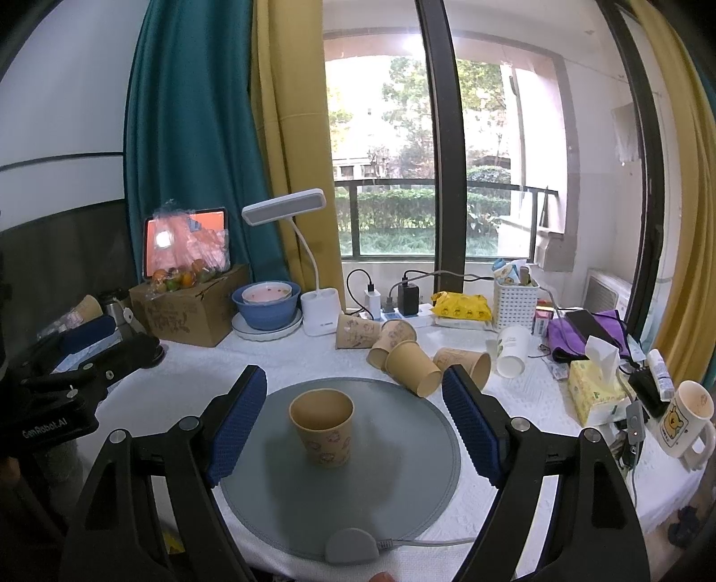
[INFO] point (164,247) depth estimate (centimeters): 57.6
[INFO] white basket (x, y): (515,300)
[INFO] Euclidean the white cup located at (511,349)–point (402,242) (centimeters): 181.4
[INFO] cardboard box position in the image: (188,305)
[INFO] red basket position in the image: Not in the image
[INFO] 3D dist point (483,490) to point (478,369) (centimeters): 20.1
[INFO] pixel of the desk lamp: (321,313)
